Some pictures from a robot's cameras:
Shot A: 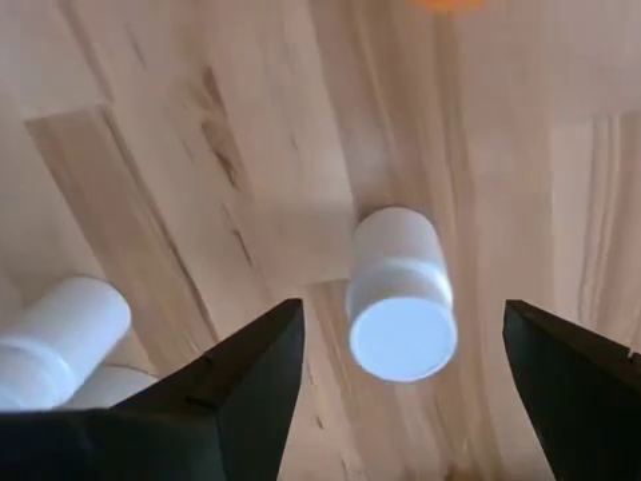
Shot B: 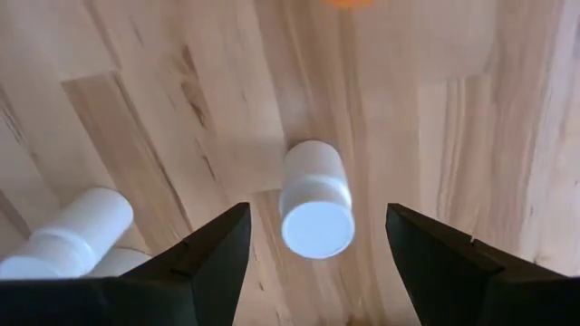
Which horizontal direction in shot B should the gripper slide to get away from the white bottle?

right

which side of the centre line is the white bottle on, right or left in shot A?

left

